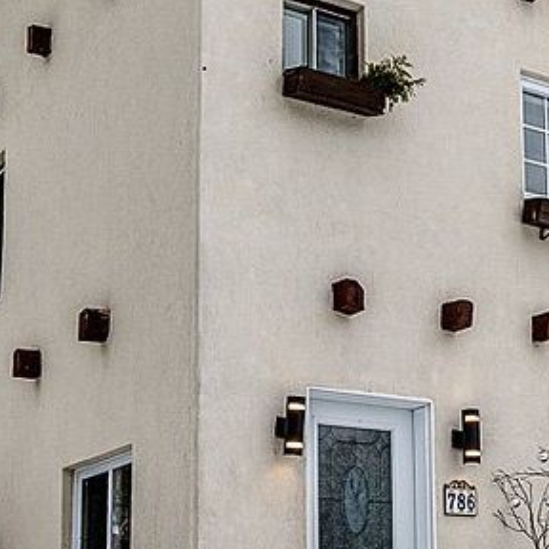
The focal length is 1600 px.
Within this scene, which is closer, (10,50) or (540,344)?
(540,344)

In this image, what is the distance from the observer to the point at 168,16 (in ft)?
30.6

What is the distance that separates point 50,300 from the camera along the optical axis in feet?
35.1

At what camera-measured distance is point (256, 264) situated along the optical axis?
8822 millimetres

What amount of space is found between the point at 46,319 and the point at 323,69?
2.61 metres

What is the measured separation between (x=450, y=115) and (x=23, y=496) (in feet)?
12.3

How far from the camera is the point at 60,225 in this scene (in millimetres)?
10688

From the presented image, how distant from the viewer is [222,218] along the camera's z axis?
345 inches

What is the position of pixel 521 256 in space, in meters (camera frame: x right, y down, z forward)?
(1.55, -0.11, 10.05)

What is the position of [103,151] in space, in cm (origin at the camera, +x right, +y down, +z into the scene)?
(-106, -77, 1008)

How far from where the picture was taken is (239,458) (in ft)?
28.0

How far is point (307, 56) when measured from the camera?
950cm

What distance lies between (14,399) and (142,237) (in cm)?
233

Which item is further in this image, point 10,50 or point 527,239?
point 10,50

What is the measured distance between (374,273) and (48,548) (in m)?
2.78

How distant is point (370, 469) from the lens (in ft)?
30.6

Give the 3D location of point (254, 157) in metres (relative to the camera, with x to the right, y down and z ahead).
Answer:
(-0.11, -0.65, 8.95)

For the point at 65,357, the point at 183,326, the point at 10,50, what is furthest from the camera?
the point at 10,50

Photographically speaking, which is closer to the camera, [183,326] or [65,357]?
[183,326]

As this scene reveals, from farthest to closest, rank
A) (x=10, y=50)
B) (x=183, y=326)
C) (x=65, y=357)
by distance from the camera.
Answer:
(x=10, y=50) > (x=65, y=357) > (x=183, y=326)

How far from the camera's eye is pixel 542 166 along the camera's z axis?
10.5 m

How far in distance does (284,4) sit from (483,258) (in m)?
1.98

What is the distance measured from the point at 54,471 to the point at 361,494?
211 centimetres
